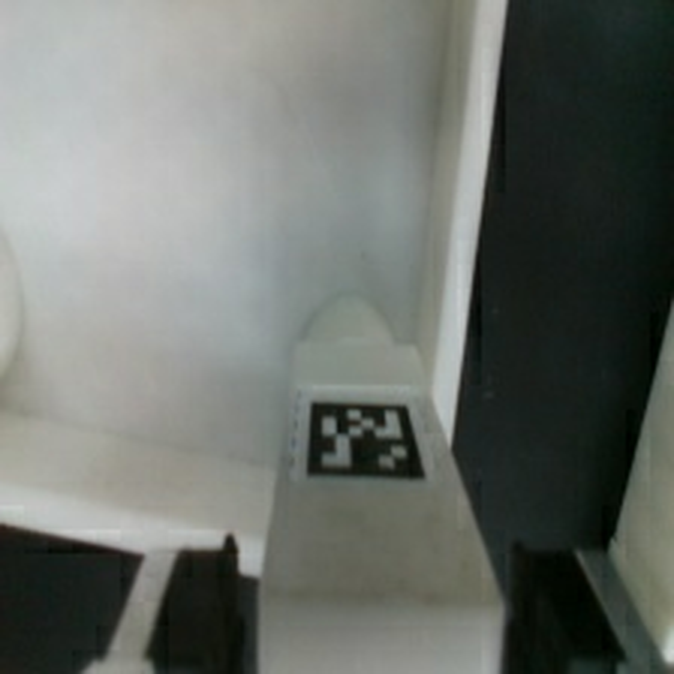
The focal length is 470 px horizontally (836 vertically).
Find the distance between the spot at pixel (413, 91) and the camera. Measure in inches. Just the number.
5.4
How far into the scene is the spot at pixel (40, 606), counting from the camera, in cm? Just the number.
16.0
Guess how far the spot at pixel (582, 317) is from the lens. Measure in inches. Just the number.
6.0
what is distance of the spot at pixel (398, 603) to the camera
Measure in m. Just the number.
0.061
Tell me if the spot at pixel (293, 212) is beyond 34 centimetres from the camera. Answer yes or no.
No.
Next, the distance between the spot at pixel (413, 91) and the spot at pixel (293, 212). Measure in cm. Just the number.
4.0
